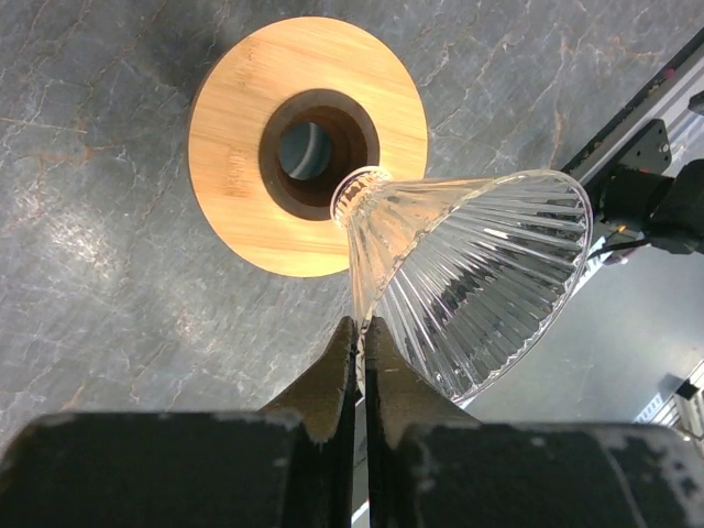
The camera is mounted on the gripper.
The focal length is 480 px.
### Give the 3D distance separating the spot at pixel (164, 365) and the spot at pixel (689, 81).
About 64.7 centimeters.

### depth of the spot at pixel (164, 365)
About 37.8 centimeters.

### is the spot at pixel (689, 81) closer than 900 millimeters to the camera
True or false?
True.

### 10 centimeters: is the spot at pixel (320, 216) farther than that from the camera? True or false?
True.

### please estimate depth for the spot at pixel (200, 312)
About 37.7 centimeters.

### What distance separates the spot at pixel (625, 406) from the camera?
About 72.5 centimeters.

